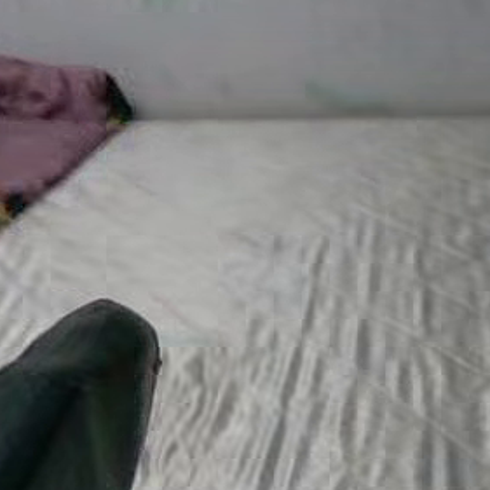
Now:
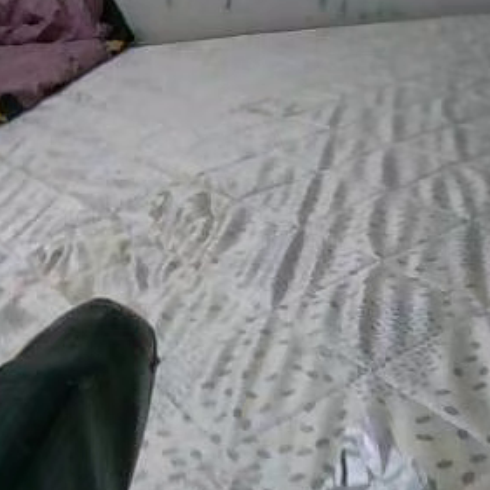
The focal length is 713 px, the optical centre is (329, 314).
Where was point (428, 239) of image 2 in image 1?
[389, 442]
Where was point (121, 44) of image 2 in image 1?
[120, 121]
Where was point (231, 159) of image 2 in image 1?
[222, 309]
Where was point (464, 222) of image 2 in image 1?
[421, 423]
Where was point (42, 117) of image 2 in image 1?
[46, 218]
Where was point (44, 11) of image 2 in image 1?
[47, 89]
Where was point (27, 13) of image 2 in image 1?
[31, 90]
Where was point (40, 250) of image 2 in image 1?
hidden
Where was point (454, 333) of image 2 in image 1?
out of view
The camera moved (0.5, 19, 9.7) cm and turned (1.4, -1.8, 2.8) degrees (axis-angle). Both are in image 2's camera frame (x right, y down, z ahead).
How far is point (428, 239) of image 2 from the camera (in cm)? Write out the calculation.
Same point in image 1: (389, 442)
Lens distortion: small
With the camera's turn undone = (389, 442) rotated by (-1.4, 1.8, -2.8) degrees = (419, 457)
Disparity in y = 457 − 239 = 218 px
Pixels from centre = 457 − 314 = 143 px
Depth = (focal length × move down − pixels from centre × move ahead) / disparity = (713 × 19 − 143 × 9.7) / 218 = (13547 − 1387.1) / 218 = 12159.9 / 218 = 55.8 cm
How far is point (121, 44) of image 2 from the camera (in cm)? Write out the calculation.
Same point in image 1: (120, 121)
Lens distortion: small
With the camera's turn undone = (120, 121) rotated by (-1.4, 1.8, -2.8) degrees = (137, 151)
Disparity in y = 151 − 44 = 107 px
Pixels from centre = 151 − 314 = -163 px
Depth = (focal length × move down − pixels from centre × move ahead) / disparity = (713 × 19 − (-163) × 9.7) / 107 = (13547 − (-1581.1)) / 107 = 15128.1 / 107 = 141.4 cm
